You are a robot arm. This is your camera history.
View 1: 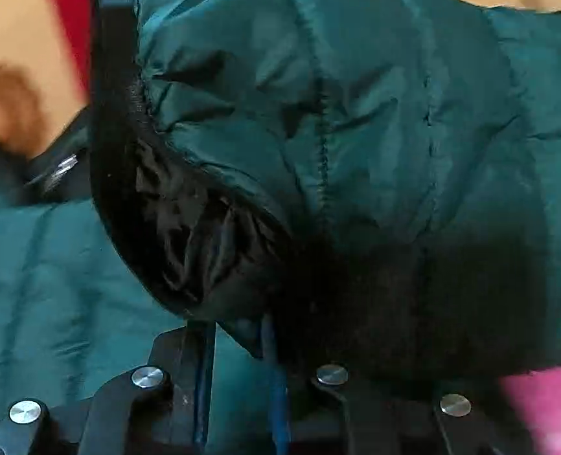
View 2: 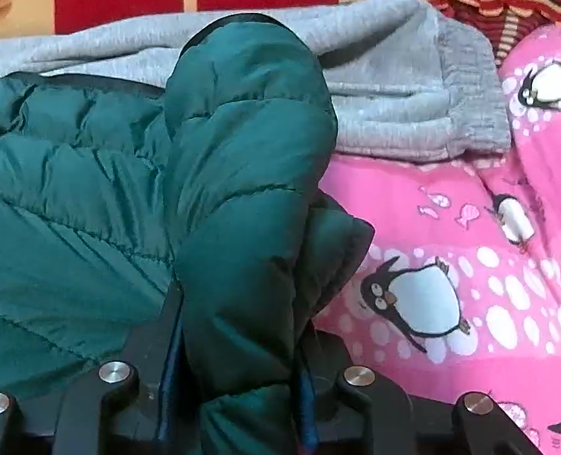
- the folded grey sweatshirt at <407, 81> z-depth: 27.5 cm
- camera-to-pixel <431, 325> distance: 17.2 cm
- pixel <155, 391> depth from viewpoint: 7.2 cm
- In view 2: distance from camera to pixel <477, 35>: 26.4 cm
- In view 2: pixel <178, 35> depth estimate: 28.7 cm
